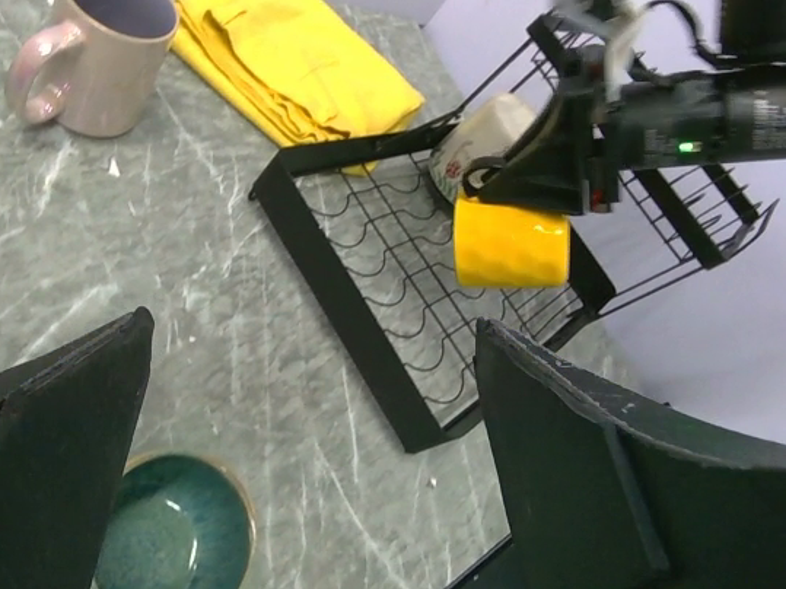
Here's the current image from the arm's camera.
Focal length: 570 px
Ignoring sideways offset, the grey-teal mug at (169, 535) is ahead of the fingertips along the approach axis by 1 centimetre.
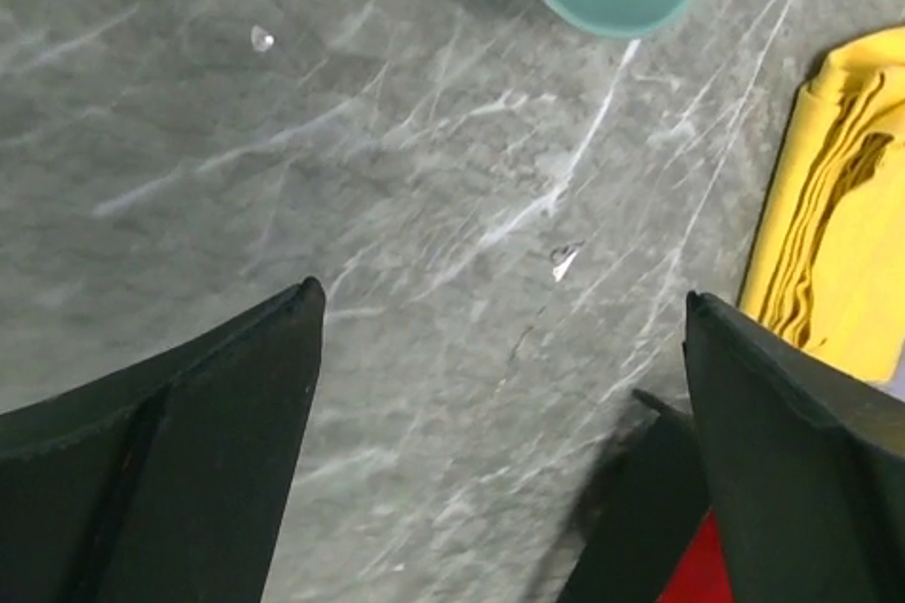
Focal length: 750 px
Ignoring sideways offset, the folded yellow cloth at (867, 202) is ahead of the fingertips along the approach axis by 23 centimetres.
